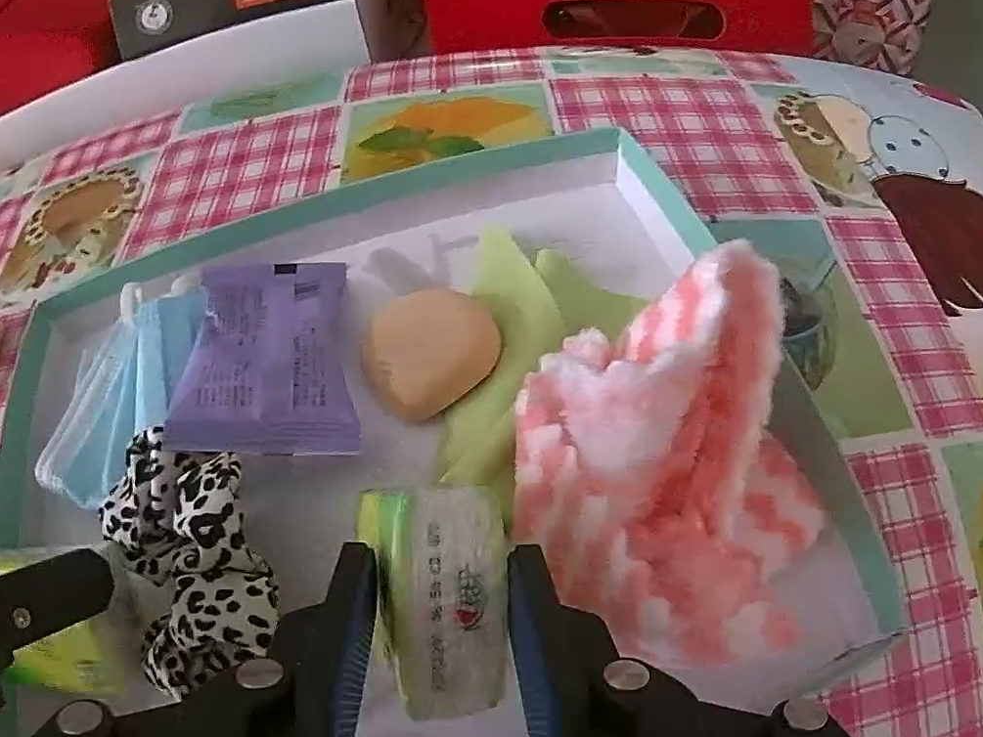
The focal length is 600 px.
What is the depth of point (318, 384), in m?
0.193
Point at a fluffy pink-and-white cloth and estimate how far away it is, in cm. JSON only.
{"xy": [667, 438], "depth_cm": 12.4}
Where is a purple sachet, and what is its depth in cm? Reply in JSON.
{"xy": [266, 368], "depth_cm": 19.5}
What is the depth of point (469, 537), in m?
0.110
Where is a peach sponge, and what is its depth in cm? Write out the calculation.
Pixel: (432, 363)
Endpoints: (365, 376), (498, 328)
Span in pixels = √((498 - 365)² + (376 - 328)²) = 141 px
Physical span ≈ 4.8 cm
Distance from the camera = focal length · physical span / span in pixels = 600 · 4.8 / 141 = 20.4 cm
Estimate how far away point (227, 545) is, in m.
0.154
